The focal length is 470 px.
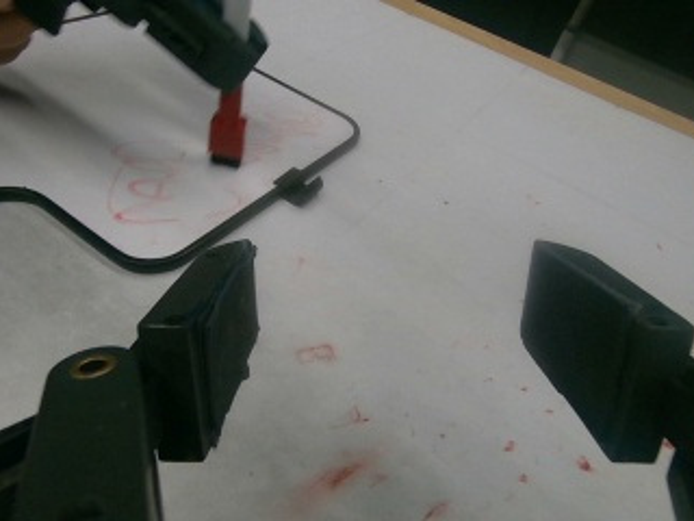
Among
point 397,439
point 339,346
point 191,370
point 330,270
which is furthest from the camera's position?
point 330,270

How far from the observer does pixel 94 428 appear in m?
0.06

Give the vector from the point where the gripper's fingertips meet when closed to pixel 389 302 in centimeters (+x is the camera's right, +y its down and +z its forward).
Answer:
(0.8, 0.9, 8.5)

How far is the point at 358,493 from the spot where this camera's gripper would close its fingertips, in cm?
7.1

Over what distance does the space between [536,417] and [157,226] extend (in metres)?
0.17

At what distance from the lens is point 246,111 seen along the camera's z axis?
269 mm

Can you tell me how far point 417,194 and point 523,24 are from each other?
1.61 m

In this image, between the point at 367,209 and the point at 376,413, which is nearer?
the point at 376,413

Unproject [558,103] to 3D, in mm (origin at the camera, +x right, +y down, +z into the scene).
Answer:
(164, -122, 361)

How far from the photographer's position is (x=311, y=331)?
18.1cm

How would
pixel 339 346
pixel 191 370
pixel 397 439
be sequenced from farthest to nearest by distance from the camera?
pixel 339 346
pixel 397 439
pixel 191 370

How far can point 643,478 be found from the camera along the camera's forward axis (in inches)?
6.39

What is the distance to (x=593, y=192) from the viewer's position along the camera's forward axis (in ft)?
0.93

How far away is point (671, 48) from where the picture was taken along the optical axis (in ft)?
4.33

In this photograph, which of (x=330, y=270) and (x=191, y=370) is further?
(x=330, y=270)

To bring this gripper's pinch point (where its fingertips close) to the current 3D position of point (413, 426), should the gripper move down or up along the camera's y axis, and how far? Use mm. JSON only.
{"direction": "down", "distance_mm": 49}

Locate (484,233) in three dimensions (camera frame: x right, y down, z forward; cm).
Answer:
(7.0, -1.4, 23.9)

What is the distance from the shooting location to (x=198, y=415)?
0.07 m

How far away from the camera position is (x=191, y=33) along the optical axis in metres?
0.17

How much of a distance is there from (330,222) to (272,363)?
0.08m

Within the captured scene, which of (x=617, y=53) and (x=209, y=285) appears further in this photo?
(x=617, y=53)

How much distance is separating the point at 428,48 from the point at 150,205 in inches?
11.07

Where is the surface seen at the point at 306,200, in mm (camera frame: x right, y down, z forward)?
(-20, -29, 231)

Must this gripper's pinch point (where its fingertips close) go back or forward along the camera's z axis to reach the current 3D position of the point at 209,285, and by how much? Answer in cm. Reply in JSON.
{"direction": "back", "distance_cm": 3.1}

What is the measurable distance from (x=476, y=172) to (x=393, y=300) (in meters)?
0.12

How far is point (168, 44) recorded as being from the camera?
0.582ft

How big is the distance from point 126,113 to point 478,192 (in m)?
0.19
